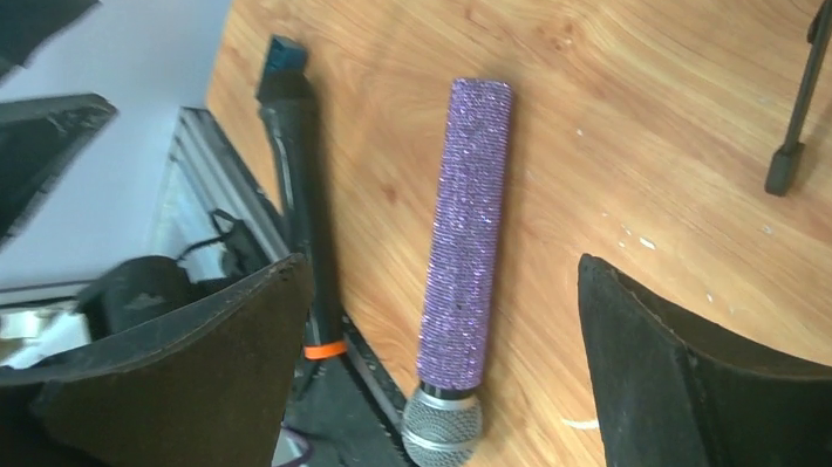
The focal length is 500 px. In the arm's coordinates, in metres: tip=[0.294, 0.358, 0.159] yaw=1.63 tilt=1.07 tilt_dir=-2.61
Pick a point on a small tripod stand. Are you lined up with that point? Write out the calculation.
Small tripod stand: at (793, 151)
Where the gripper would land if lowered straight down: (630, 243)
Gap right in the image ≈ 0.074 m
Gap up in the image ≈ 0.040 m
Image right, in the arm's axes = (cos(yaw), sin(yaw)) = (cos(1.63), sin(1.63)) = (-0.059, 0.998)
Image up, in the arm's axes = (-sin(yaw), cos(yaw)) = (-0.998, -0.059)
Move = gap right × image right + gap up × image up = 0.074 × (-0.059, 0.998) + 0.040 × (-0.998, -0.059) = (-0.044, 0.071) m
Target = tip + move = (0.294, 0.358) + (-0.044, 0.071) = (0.250, 0.429) m
Distance to move = √((-0.044)² + 0.071²) = 0.084 m
Lined up (within 0.02 m)? 0.084 ≥ 0.02, so no
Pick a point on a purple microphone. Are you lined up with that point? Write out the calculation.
Purple microphone: at (441, 419)
Where the gripper would land if lowered straight down: (630, 243)
Gap right in the image ≈ -0.100 m
Gap up in the image ≈ -0.106 m
Image right, in the arm's axes = (cos(yaw), sin(yaw)) = (cos(1.63), sin(1.63)) = (-0.059, 0.998)
Image up, in the arm's axes = (-sin(yaw), cos(yaw)) = (-0.998, -0.059)
Move = gap right × image right + gap up × image up = -0.100 × (-0.059, 0.998) + (-0.106) × (-0.998, -0.059) = (0.112, -0.094) m
Target = tip + move = (0.294, 0.358) + (0.112, -0.094) = (0.406, 0.264) m
Distance to move = √(0.112² + (-0.094)²) = 0.146 m
Lined up (within 0.02 m)? 0.146 ≥ 0.02, so no
